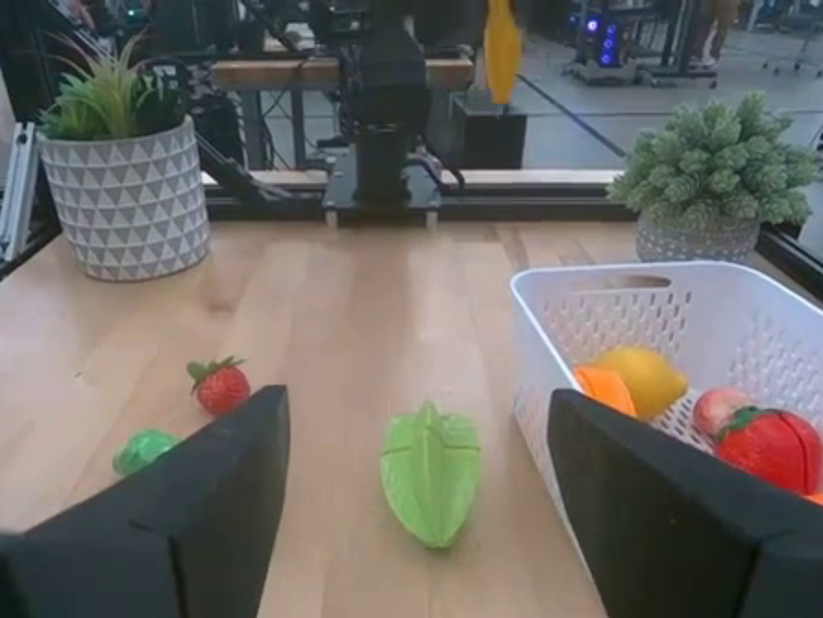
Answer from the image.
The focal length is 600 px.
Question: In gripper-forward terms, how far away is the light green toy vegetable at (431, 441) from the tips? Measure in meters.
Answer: 0.163 m

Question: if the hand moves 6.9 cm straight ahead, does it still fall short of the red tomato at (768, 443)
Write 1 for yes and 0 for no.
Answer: 1

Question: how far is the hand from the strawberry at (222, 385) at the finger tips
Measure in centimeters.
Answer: 27.1 cm

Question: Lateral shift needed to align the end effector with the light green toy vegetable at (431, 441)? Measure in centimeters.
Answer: 2.3 cm to the right

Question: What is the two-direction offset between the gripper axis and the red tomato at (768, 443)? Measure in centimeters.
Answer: 18.8 cm to the right and 9.9 cm down

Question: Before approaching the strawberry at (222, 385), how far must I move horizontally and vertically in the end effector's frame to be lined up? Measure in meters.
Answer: 0.095 m to the left and 0.104 m down

